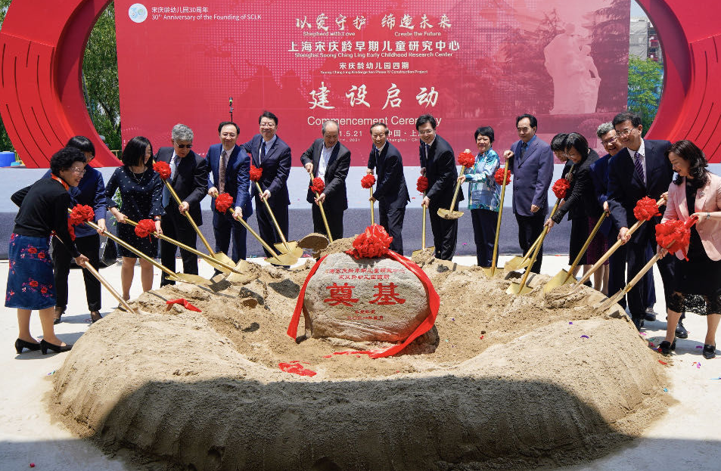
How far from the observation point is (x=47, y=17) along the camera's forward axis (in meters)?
10.6

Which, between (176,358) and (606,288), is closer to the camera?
(176,358)

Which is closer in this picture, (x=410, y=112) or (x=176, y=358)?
(x=176, y=358)

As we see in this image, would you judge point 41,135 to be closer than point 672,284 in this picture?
No

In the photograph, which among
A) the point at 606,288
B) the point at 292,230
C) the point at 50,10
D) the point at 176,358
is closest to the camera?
the point at 176,358

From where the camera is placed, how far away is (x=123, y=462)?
2.62 meters

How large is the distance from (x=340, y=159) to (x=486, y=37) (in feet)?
22.7

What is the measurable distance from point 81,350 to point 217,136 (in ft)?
26.9

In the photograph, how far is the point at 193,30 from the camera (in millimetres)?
10889

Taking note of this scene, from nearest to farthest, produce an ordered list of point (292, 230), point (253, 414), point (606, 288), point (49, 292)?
point (253, 414)
point (49, 292)
point (606, 288)
point (292, 230)

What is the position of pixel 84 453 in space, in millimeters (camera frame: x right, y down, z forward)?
(-1151, 908, 2695)

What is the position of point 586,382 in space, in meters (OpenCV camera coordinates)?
(1.01, 0.66, 2.90)

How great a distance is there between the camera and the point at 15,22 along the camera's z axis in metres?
10.5

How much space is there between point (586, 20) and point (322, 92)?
15.5 feet

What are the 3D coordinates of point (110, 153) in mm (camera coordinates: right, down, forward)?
(-4399, -1453, 11366)

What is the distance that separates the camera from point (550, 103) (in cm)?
1139

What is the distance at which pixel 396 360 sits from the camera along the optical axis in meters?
3.53

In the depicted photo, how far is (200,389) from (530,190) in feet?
10.6

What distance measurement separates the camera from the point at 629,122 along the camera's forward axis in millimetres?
3958

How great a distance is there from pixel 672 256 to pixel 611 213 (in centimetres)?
45

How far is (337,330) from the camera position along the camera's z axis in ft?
12.7

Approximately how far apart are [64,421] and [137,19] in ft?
30.8

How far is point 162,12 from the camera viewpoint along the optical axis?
428 inches
